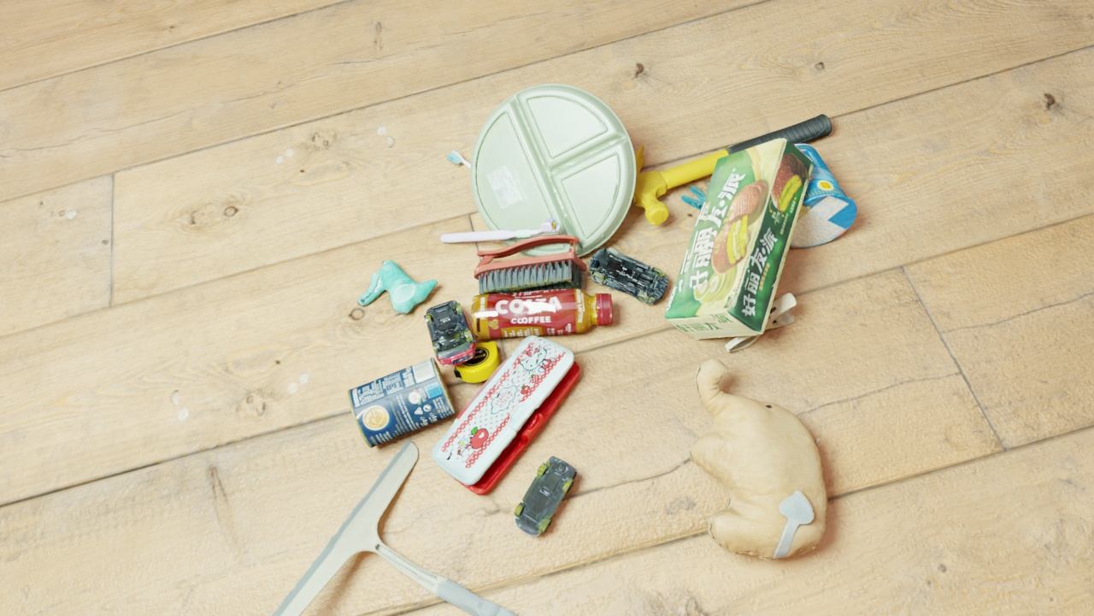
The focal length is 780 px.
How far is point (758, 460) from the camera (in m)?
0.823
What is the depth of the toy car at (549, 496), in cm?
88.8
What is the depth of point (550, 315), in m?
0.957
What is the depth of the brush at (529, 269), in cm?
100.8
